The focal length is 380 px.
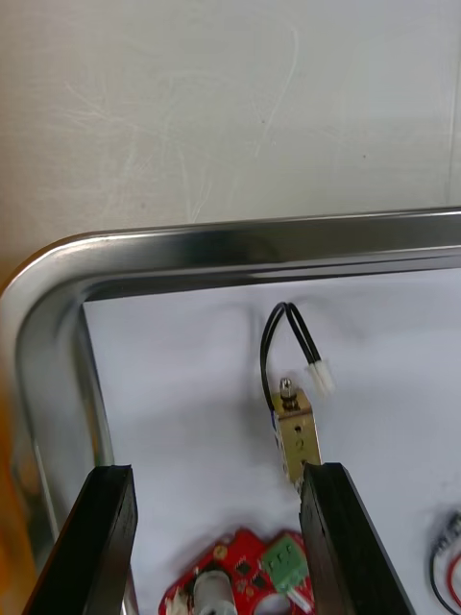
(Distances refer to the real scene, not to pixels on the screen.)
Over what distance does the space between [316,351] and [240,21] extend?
0.116 metres

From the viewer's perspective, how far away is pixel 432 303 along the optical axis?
5.71 inches

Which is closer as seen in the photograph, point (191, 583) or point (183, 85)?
point (183, 85)

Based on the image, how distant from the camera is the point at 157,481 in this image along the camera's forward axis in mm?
154

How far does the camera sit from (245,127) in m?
0.127

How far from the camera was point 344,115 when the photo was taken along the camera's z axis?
12.8cm

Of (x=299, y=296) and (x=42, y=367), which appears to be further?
(x=299, y=296)

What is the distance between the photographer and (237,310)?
13.9cm

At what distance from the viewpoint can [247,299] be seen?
0.138 metres

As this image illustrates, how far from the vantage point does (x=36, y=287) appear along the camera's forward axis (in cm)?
10.5

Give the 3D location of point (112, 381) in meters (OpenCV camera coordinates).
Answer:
(-0.041, 0.031, 0.141)

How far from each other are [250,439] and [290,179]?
10.2 cm

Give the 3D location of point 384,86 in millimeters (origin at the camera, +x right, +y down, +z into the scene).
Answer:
(56, -72, 127)

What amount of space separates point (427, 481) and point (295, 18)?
7.48 inches

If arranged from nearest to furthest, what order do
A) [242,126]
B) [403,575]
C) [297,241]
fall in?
[297,241] → [242,126] → [403,575]

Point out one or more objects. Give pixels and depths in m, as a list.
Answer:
- metal tray (241, 241): 0.105 m

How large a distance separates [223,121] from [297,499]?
15.4 cm

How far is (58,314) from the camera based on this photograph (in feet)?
0.384
